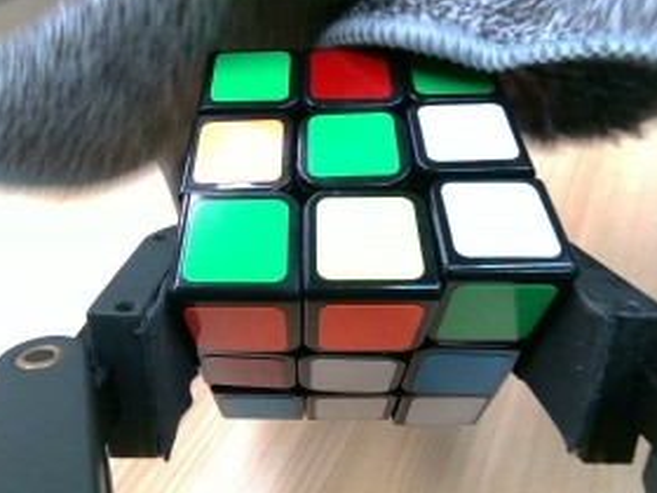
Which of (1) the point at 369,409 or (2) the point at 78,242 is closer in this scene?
(1) the point at 369,409

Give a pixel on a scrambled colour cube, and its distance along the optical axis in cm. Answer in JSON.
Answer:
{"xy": [364, 217], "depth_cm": 8.4}

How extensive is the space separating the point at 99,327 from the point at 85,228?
28.2 cm

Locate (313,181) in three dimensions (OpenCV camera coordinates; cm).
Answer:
(-0.3, -1.1, 8.7)

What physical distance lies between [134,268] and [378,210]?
0.042 metres

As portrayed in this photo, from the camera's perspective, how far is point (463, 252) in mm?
79

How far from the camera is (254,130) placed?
9.4 centimetres

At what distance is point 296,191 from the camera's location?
0.288 feet

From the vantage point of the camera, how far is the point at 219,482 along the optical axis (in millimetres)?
186

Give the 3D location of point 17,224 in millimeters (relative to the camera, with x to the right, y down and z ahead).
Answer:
(-215, -15, 338)

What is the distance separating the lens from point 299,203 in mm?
86

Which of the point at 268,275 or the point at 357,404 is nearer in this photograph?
the point at 268,275

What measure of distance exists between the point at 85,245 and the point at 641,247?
12.07 inches

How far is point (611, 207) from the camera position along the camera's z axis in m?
0.275

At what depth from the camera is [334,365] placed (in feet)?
0.302

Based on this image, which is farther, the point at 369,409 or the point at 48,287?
the point at 48,287

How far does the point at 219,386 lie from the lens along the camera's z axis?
9.8 centimetres
